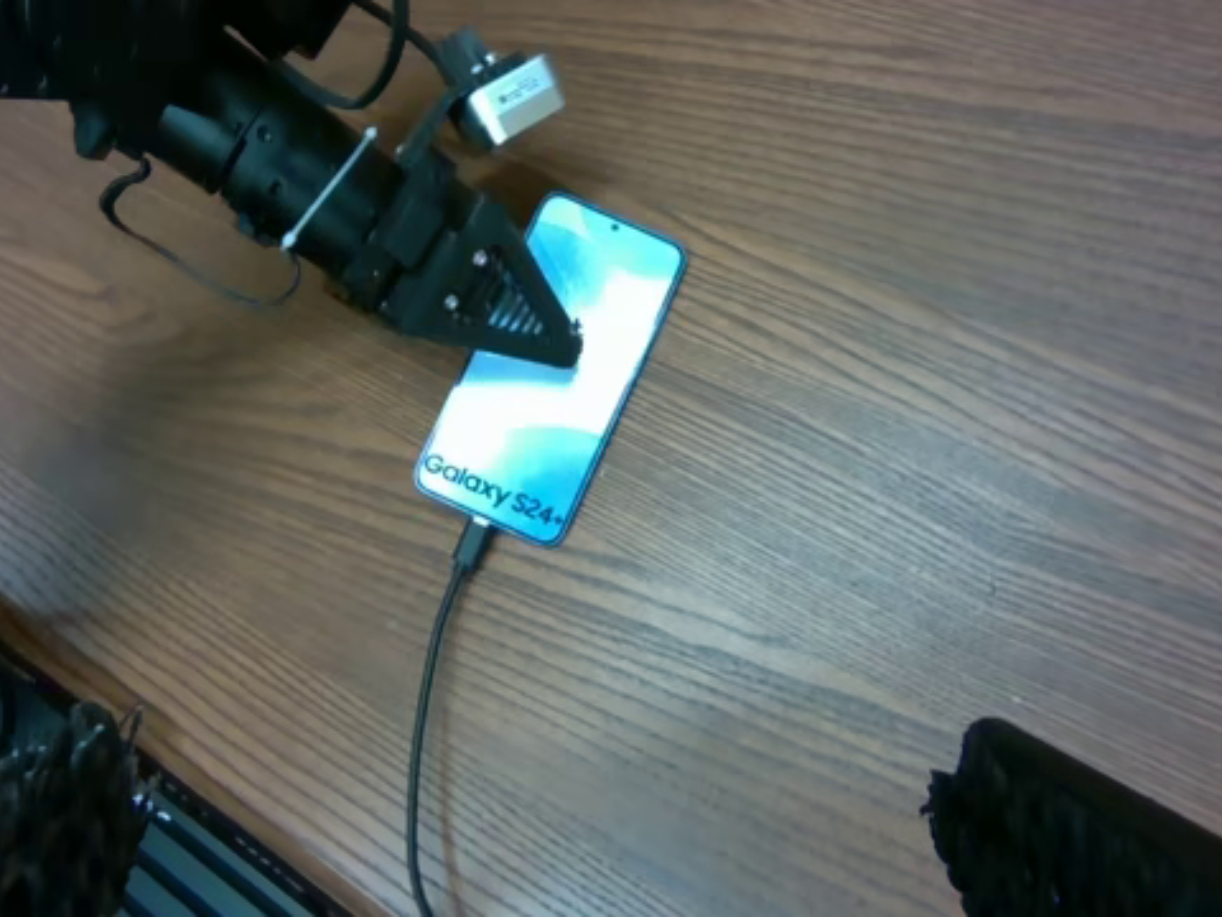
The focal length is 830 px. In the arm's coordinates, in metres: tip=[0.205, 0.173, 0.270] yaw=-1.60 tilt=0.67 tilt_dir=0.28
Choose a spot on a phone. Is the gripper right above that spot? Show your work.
Phone: at (528, 416)
Spot straight below the gripper: (714, 663)
Error right in the picture ≈ -0.084 m
Error up in the picture ≈ 0.115 m
Picture right, in the arm's axes = (cos(yaw), sin(yaw)) = (cos(-1.60), sin(-1.60)) = (-0.029, -1.000)
Picture up, in the arm's axes = (-sin(yaw), cos(yaw)) = (1.000, -0.029)
Move = error right × picture right + error up × picture up = -0.084 × (-0.029, -1.000) + 0.115 × (1.000, -0.029) = (0.117, 0.081) m
Goal = tip + move = (0.205, 0.173) + (0.117, 0.081) = (0.322, 0.254) m
Length of the move = √(0.117² + 0.081²) = 0.142 m
Lined up (within 0.02 m)? 0.142 ≥ 0.02, so no
